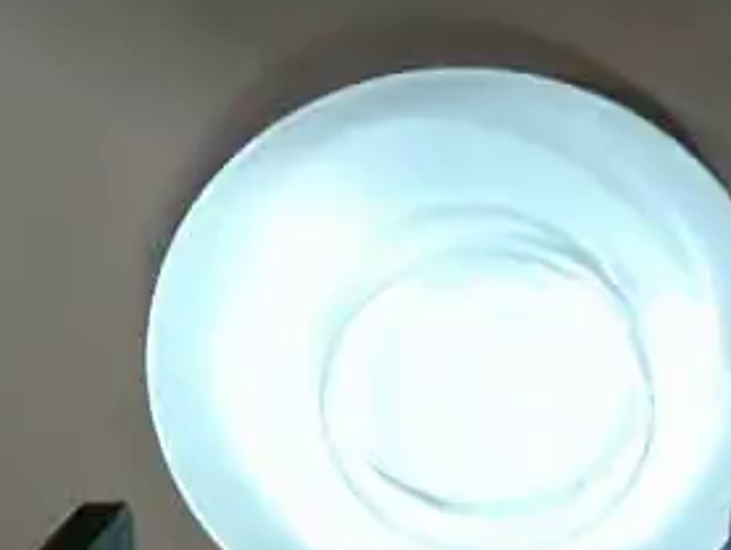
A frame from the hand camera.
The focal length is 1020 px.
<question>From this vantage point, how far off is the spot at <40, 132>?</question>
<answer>12.0 inches</answer>
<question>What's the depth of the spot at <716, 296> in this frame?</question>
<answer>11.1 inches</answer>
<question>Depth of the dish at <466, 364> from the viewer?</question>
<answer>11.9 inches</answer>
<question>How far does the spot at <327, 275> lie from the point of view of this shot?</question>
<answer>11.8 inches</answer>
